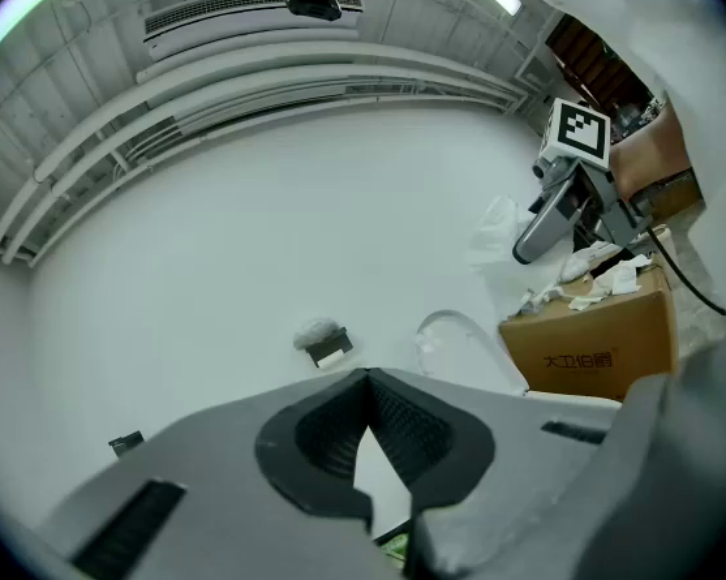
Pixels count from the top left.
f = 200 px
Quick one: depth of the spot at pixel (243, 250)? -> 81.3 cm
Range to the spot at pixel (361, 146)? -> 109.0 cm
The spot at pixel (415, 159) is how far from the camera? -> 115.5 cm
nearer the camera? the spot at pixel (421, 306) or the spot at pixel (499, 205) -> the spot at pixel (499, 205)
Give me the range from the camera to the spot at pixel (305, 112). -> 101.2 cm
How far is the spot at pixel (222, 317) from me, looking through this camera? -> 74.0 cm
